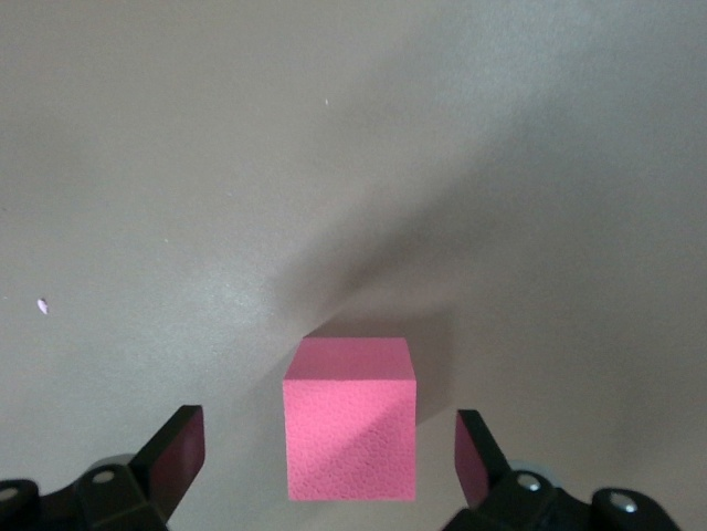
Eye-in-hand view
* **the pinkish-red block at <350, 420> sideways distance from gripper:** 0.7 centimetres to the right.
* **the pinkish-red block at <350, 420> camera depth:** 19.3 centimetres.
